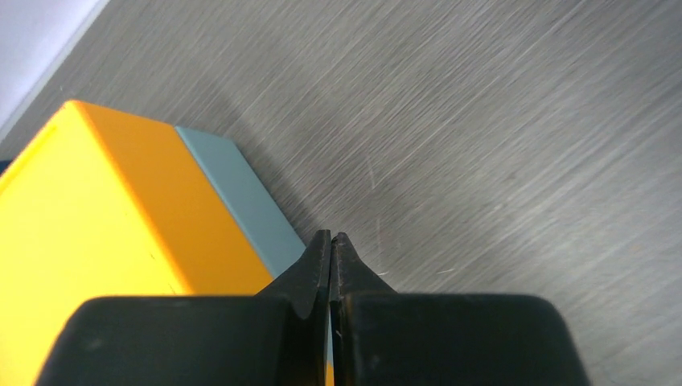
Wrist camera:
### What depth would a depth sensor at the camera report for the spot at x=41, y=50? Answer in centimeters. Round it. Digits only.
37

### The spot at x=101, y=68 and the spot at x=314, y=129: which of them is farther from the lens?
spot at x=101, y=68

### distance the spot at x=433, y=262 and the spot at x=582, y=188
Answer in centimeters. Round it. Digits only.
11

### Can you see whether the spot at x=130, y=285 or the spot at x=433, y=262 is farther from the camera?
spot at x=433, y=262

### Given 40 centimeters, is the spot at x=582, y=188 nearer the camera than that?
Yes.

### How much distance separates the camera from the spot at x=426, y=242? Answer in centimeters. Round it. Digits only.
26

